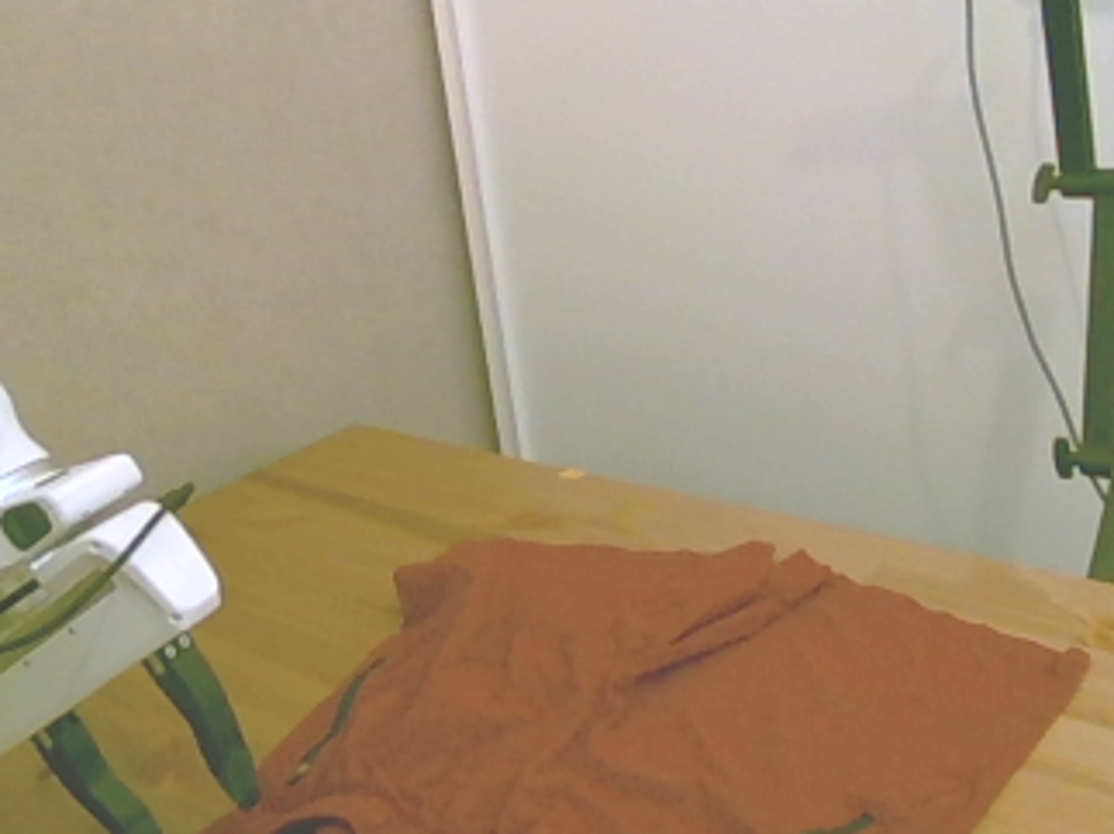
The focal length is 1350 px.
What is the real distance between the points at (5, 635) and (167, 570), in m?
0.130
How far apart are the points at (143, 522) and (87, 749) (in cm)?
16.0
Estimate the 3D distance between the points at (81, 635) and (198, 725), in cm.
8.1
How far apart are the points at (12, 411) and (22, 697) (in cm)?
16.2
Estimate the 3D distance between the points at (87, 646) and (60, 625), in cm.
2.0
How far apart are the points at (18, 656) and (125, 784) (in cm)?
9.9
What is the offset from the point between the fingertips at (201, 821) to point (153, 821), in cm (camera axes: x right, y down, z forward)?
-3.4, 1.0, 2.4
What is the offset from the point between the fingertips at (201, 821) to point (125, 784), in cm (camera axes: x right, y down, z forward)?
-5.0, -1.2, 2.4
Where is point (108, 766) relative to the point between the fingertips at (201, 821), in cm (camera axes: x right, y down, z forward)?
-6.0, -2.3, 2.2
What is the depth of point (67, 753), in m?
0.772
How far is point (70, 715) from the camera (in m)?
0.780
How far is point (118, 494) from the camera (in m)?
0.730
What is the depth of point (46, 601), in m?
0.743
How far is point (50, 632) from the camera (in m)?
0.744
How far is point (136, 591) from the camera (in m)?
0.710
